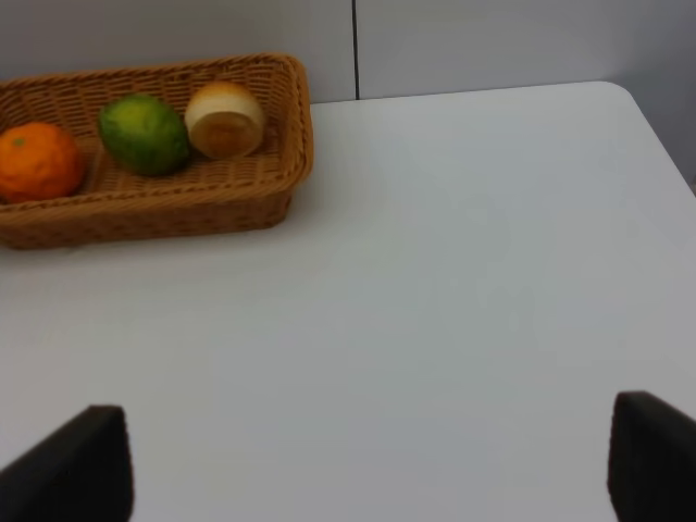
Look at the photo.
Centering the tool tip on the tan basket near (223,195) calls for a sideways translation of 0.09 meters to the left.
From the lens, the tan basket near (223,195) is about 0.49 meters away.
